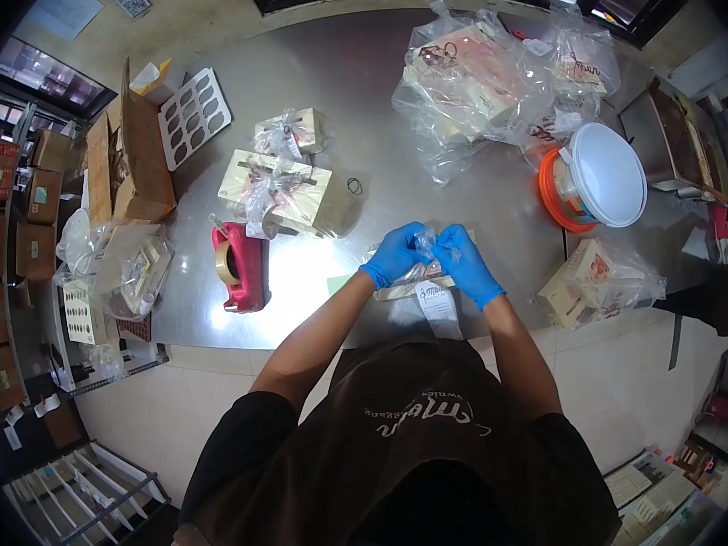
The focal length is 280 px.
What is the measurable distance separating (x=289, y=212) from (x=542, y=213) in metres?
0.577

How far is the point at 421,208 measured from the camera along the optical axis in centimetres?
59.9

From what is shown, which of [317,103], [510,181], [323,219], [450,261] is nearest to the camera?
[450,261]

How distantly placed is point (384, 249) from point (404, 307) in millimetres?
181

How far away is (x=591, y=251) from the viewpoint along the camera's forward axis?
458 mm

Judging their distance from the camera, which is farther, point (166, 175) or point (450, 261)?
point (166, 175)

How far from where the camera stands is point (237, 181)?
18.88 inches

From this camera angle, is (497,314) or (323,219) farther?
(323,219)

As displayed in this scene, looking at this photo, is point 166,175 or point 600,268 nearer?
point 600,268

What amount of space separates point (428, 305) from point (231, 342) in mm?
507

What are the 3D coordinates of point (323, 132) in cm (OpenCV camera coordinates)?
(-9.9, -33.8, 60.6)

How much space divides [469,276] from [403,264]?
0.371 feet

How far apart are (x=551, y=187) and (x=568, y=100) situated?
23.8cm

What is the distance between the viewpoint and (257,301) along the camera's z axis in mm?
599

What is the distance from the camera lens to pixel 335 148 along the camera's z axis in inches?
24.38

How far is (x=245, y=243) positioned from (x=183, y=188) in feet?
1.119

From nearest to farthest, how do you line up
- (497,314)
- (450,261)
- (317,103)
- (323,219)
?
(497,314)
(450,261)
(323,219)
(317,103)

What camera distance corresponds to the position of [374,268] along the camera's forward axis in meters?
0.459

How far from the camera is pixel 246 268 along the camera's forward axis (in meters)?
0.567

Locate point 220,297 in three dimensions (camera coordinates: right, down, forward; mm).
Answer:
(-371, 65, 654)

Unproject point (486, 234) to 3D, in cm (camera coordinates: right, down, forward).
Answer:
(27.6, -8.7, 58.6)

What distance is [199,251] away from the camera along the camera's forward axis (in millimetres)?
659

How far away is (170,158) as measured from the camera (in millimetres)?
662
